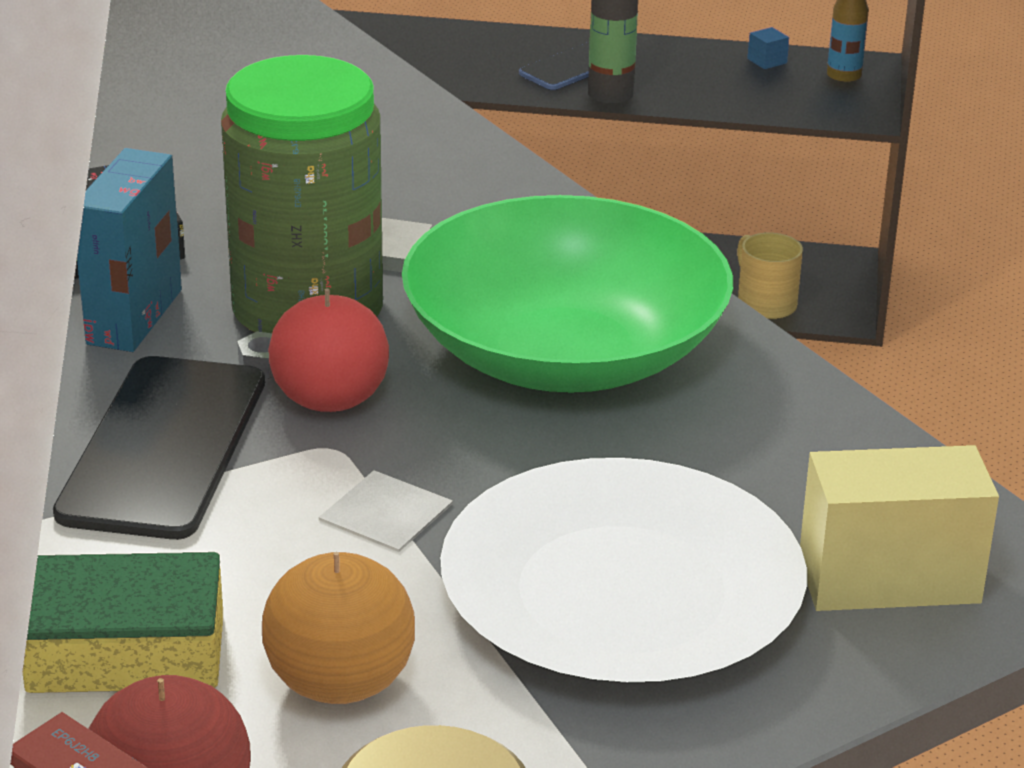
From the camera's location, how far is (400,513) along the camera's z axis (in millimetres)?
1186

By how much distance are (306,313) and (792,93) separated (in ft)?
6.114

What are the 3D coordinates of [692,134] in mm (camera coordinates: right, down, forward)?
(282, -389, 3598)

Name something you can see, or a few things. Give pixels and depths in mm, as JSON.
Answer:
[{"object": "block", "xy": [897, 527], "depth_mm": 1106}, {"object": "box", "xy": [128, 249], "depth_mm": 1283}]

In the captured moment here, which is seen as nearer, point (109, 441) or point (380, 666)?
point (380, 666)

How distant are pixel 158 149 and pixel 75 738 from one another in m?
0.678

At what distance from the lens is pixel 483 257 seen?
136.4 cm

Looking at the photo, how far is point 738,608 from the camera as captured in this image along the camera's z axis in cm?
111.6

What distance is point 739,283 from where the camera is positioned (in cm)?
313.5

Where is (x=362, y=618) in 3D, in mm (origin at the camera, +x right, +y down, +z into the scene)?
(-67, 105, 1029)

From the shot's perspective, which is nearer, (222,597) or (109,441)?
(222,597)

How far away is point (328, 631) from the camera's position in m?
1.025

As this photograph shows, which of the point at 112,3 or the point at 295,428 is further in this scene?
the point at 112,3

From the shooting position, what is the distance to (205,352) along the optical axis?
1.318 metres

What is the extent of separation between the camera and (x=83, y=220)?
1276 millimetres

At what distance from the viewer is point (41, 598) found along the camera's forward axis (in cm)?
106.5

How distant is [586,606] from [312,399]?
21.3 cm

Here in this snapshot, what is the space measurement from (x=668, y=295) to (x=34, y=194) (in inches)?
29.54
